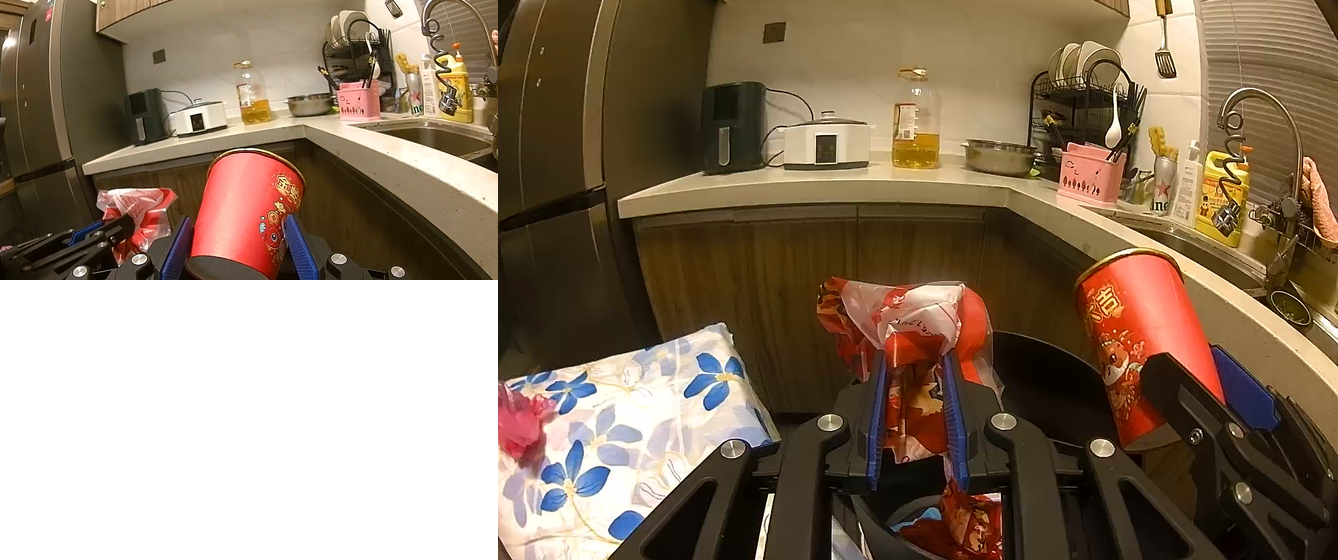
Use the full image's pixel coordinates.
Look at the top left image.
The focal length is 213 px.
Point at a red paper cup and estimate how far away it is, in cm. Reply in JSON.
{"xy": [249, 209], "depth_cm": 11.2}
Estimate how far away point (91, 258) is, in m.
0.083
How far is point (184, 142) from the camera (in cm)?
75.6
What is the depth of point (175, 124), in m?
1.027
